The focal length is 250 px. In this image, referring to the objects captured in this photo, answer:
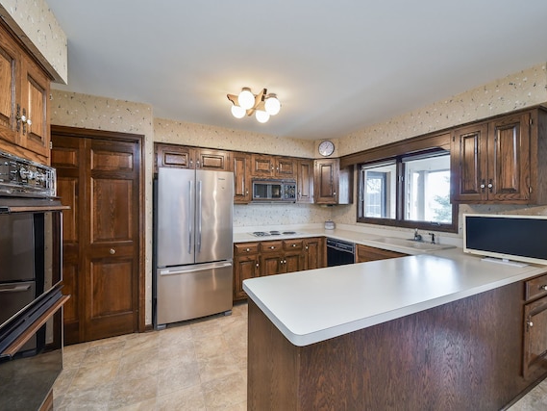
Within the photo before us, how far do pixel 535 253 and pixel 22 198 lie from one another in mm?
3233

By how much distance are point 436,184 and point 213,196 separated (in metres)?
2.79

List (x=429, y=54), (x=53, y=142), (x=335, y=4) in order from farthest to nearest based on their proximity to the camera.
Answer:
(x=53, y=142) > (x=429, y=54) > (x=335, y=4)

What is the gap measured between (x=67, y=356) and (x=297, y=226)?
10.9ft

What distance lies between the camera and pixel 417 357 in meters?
1.25

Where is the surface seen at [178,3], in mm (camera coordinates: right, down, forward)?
(-527, -1123, 1400)

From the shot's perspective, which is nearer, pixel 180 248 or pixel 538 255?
pixel 538 255

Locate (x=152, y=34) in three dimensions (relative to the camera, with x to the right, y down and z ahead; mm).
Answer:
(-797, -1130, 1667)

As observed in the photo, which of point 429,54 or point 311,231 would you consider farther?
point 311,231

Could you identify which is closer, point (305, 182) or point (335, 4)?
point (335, 4)

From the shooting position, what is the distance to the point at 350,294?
128 cm

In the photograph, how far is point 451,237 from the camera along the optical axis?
111 inches

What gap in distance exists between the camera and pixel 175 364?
2223mm

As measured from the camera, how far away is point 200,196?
2.96 metres

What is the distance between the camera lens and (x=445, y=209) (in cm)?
295

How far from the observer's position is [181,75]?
219 centimetres

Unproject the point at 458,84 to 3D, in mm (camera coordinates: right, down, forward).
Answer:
(1700, -1113, 2255)

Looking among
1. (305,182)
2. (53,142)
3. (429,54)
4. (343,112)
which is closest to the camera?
(429,54)

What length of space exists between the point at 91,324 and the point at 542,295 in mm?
4040

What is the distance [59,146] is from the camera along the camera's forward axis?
2468mm

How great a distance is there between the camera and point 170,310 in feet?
9.37

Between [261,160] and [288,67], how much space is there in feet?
6.22

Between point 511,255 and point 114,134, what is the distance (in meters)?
3.81
